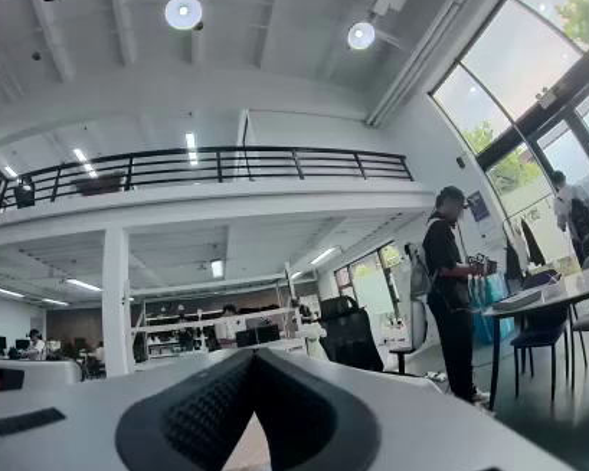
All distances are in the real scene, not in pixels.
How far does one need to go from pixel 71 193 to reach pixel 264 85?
4.033 metres

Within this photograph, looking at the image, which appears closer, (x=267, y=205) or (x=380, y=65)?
(x=267, y=205)

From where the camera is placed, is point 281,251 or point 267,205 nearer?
point 267,205

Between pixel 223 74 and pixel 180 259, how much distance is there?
399.3 centimetres

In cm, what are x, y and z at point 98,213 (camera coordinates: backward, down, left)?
(-202.3, -28.4, 238.7)

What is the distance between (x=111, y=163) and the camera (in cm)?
257.2

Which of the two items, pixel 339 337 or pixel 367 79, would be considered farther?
pixel 367 79

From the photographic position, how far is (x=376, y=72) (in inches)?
174.27

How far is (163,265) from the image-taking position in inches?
163.56

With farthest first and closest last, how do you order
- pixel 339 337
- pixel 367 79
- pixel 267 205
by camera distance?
pixel 367 79, pixel 267 205, pixel 339 337

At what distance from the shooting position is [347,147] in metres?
4.249

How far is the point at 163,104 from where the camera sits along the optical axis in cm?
313.7

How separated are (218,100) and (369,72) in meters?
3.558

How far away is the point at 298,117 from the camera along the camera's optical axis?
419.0 cm

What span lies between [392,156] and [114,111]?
5423mm

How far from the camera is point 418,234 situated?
4189mm

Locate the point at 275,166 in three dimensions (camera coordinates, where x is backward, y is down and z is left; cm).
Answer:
(-330.2, -108.3, 27.7)

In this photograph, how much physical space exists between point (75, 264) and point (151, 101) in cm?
346.7

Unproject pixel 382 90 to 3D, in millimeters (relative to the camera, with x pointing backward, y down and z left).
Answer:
(-4384, -3293, -2091)

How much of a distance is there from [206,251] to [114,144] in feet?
13.167

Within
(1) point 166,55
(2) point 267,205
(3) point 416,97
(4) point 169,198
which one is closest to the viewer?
(4) point 169,198

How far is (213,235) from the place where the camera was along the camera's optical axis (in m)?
3.511

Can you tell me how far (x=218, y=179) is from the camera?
9.747ft
